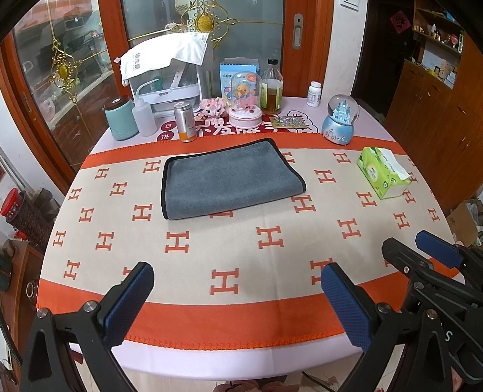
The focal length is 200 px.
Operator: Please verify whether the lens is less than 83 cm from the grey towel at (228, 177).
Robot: yes
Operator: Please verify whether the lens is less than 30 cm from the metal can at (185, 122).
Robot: no
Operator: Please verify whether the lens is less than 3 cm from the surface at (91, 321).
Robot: no
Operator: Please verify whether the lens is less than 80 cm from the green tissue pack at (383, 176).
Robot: yes
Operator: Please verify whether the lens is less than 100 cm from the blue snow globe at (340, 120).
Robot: yes
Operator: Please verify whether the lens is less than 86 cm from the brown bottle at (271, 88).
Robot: yes
